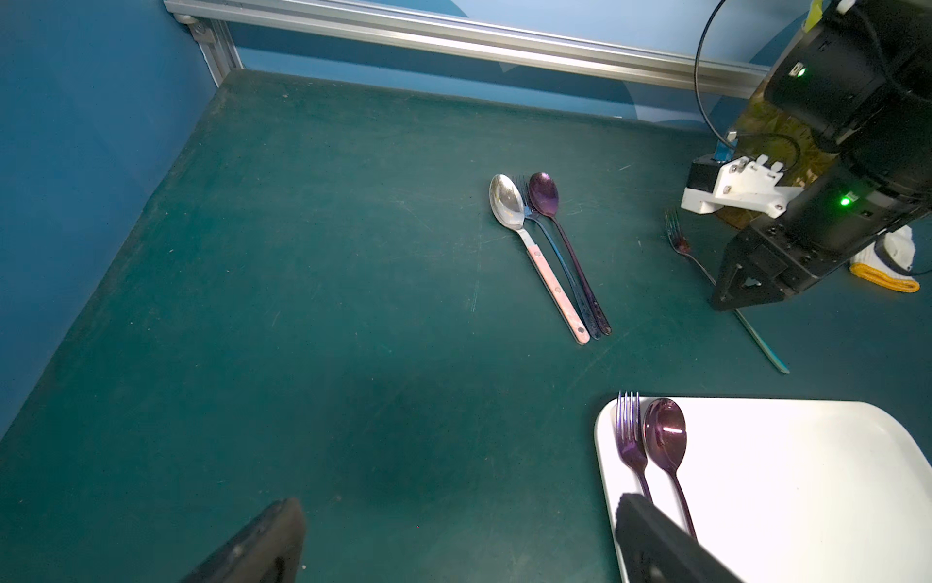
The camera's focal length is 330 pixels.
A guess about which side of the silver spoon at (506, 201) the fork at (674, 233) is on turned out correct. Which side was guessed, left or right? Right
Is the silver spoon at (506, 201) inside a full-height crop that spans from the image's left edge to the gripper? No
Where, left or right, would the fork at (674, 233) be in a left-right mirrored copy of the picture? Left
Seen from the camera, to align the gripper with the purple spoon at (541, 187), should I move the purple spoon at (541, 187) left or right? Left
